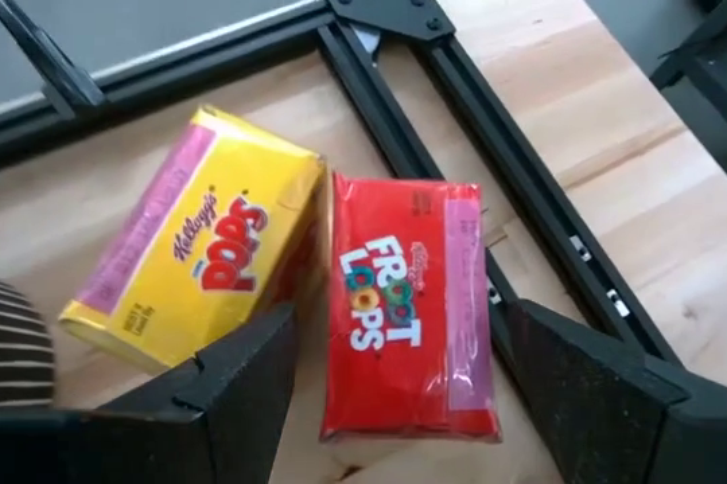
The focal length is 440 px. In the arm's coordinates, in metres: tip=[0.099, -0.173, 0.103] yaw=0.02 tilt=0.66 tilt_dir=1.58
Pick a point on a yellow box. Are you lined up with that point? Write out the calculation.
Yellow box: pixel (208, 256)
Spot straight below the gripper: (410, 318)
Error right in the image ≈ -0.052 m
Error up in the image ≈ 0.015 m
Image right, in the arm's axes = (cos(yaw), sin(yaw)) = (cos(0.02), sin(0.02)) = (1.000, 0.020)
Image up, in the arm's axes = (-sin(yaw), cos(yaw)) = (-0.020, 1.000)
Move = error right × image right + error up × image up = -0.052 × (1.000, 0.020) + 0.015 × (-0.020, 1.000) = (-0.052, 0.014) m
New position = tip + move = (0.099, -0.173) + (-0.052, 0.014) = (0.047, -0.159) m
Distance to move = √((-0.052)² + 0.014²) = 0.054 m
Lined up (within 0.02 m)? 0.054 ≥ 0.02, so no
